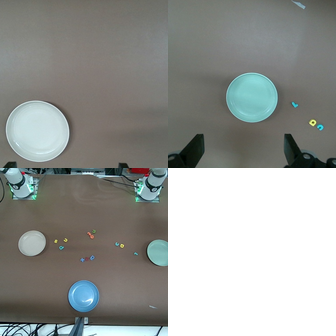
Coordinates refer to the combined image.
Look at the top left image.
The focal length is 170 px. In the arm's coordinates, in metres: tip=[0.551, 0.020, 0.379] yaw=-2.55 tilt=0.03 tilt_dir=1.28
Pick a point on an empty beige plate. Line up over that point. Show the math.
Empty beige plate: pixel (37, 131)
Spot straight below the gripper: (78, 107)
Error right in the picture: about -0.133 m
Error up in the picture: about -0.077 m
Picture right, in the arm's axes = (cos(yaw), sin(yaw)) = (cos(-2.55), sin(-2.55)) = (-0.830, -0.558)
Picture up, in the arm's axes = (-sin(yaw), cos(yaw)) = (0.558, -0.830)
Move = error right * picture right + error up * picture up = -0.133 * (-0.830, -0.558) + (-0.077) * (0.558, -0.830) = (0.067, 0.138) m
Goal = tip + move = (0.551, 0.020) + (0.067, 0.138) = (0.618, 0.158) m
Distance to move = sqrt(0.067^2 + 0.138^2) = 0.153 m
Already lined up (within 0.02 m)? 0.153 >= 0.02, so no
